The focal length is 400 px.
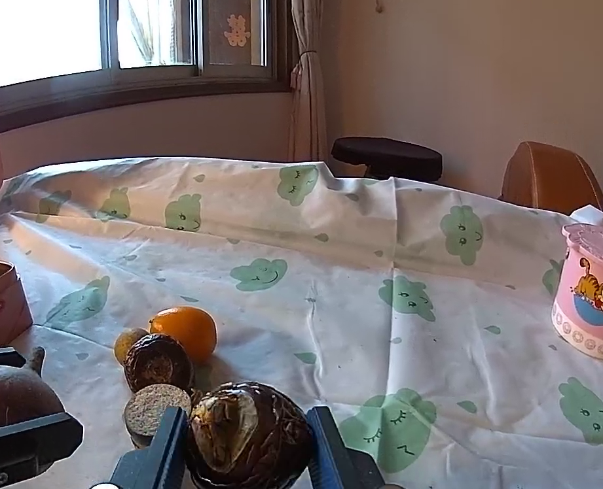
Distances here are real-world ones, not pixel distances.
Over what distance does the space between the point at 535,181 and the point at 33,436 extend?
1347 millimetres

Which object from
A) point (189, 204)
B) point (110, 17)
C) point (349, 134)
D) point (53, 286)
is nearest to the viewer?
point (53, 286)

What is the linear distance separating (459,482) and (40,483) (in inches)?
7.94

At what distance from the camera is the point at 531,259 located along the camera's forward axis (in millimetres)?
358

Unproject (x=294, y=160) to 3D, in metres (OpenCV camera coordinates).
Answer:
(-0.031, -0.519, 2.447)

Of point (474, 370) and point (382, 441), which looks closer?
point (382, 441)

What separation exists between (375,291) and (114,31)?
5.054 feet

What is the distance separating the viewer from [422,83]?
2.25 m

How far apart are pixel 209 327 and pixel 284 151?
226.3cm

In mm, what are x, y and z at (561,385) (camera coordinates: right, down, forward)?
(188, 87, 228)

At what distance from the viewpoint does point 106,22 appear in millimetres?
1276

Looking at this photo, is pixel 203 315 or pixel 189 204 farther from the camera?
pixel 189 204

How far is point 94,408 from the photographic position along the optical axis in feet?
0.60

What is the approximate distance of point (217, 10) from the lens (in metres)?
1.82

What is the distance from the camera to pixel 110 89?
1372 millimetres

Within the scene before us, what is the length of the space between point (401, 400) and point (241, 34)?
227.6cm

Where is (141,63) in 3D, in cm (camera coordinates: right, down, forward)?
(-65.7, -82.0, 153.5)

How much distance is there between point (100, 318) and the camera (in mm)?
261

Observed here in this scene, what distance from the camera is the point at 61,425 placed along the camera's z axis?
0.355 ft

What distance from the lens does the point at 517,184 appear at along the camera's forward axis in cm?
141.5

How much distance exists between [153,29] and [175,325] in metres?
1.76

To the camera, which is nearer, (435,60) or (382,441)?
(382,441)

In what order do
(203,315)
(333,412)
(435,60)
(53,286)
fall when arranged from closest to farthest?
(333,412) < (203,315) < (53,286) < (435,60)
